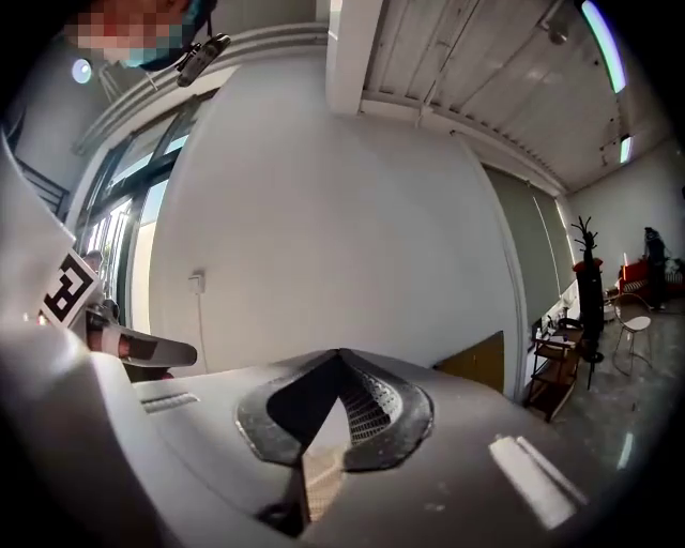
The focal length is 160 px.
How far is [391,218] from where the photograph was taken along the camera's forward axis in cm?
77.9

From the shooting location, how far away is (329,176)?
78.7 cm

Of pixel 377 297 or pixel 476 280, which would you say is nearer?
pixel 377 297

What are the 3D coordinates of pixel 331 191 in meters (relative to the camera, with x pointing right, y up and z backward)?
(-0.049, 0.408, -0.771)

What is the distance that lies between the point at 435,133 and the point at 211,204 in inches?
68.50

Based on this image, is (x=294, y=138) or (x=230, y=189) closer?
(x=230, y=189)

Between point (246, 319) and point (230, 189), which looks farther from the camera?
point (230, 189)

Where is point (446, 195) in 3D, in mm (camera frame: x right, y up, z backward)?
(678, 486, -870)

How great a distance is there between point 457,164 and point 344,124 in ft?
2.984

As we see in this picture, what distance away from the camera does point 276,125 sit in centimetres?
82.7

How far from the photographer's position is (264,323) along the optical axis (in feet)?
2.053

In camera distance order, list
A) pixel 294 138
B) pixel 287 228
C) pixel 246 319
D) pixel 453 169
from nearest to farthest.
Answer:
pixel 246 319 < pixel 287 228 < pixel 294 138 < pixel 453 169

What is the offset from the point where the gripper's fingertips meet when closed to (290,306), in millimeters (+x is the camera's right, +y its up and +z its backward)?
(-204, -96, -545)

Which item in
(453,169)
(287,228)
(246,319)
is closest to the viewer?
(246,319)

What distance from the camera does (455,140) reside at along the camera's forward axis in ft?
3.408

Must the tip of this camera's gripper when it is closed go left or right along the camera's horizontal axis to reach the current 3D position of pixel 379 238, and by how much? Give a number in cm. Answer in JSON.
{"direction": "right", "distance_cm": 19.1}

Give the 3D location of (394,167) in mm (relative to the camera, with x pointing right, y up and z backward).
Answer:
(323, 627, -852)

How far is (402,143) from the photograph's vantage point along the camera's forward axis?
2.990ft

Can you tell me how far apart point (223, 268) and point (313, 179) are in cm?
62.6

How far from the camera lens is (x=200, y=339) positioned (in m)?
0.576

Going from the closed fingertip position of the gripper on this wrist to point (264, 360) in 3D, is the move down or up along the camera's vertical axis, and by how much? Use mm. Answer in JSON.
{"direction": "down", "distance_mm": 322}

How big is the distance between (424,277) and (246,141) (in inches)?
52.35

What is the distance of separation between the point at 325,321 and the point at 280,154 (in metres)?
0.938

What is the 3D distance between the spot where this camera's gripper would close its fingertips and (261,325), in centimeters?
63.6

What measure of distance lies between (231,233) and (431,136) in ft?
5.263

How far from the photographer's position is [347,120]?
0.898 m

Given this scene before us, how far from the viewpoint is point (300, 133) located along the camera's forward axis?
0.829 m
